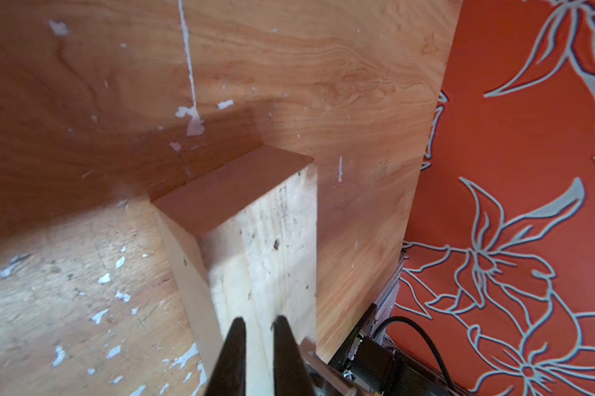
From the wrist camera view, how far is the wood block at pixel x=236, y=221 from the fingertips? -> around 39 millimetres
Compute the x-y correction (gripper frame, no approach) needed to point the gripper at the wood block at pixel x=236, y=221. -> 10 millimetres left, 27 millimetres up
